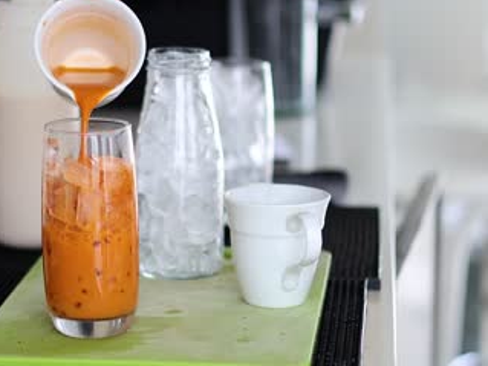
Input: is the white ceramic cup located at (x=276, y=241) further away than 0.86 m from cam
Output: yes
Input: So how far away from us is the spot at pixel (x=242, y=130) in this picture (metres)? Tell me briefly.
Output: 1.85 m, roughly.
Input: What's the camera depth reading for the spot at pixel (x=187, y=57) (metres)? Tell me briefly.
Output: 1.60 m.
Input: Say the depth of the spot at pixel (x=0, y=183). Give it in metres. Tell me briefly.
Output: Estimated at 1.69 m.
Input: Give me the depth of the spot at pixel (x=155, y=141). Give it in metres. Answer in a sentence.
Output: That's 1.61 m.
